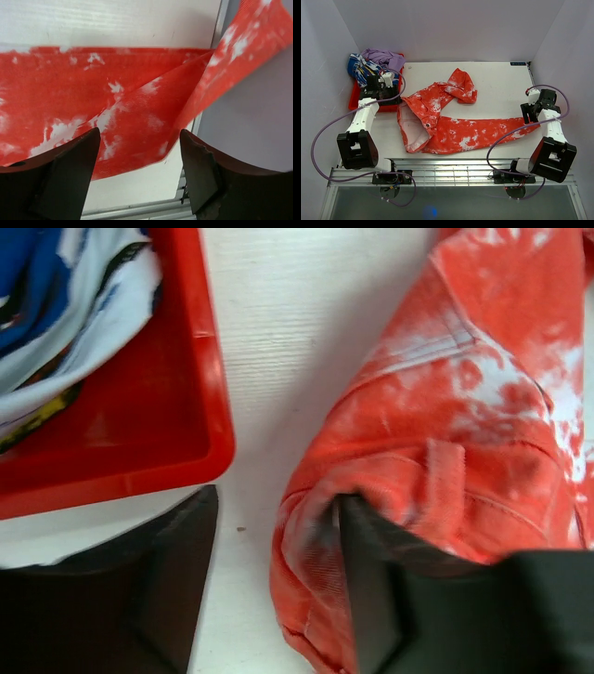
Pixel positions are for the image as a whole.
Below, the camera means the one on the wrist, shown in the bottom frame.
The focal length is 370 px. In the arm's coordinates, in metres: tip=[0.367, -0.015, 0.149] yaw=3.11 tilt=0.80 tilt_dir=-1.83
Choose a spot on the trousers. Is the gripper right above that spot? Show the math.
Trousers: at (464, 395)
Spot straight below the gripper: (245, 457)
Gap right in the picture: about 0.103 m
Gap up in the picture: about 0.042 m
Picture right, in the arm's axes = (cos(yaw), sin(yaw)) = (cos(3.11), sin(3.11)) = (-1.000, 0.032)
Picture up, in the arm's axes = (-sin(yaw), cos(yaw)) = (-0.032, -1.000)
Move = gap right * picture right + gap up * picture up = 0.103 * (-1.000, 0.032) + 0.042 * (-0.032, -1.000) = (-0.104, -0.039) m
New position = tip + move = (0.367, -0.015) + (-0.104, -0.039) = (0.263, -0.054) m
Distance to move = sqrt((-0.104)^2 + (-0.039)^2) = 0.111 m
Lined up (within 0.02 m)? 0.111 >= 0.02, so no
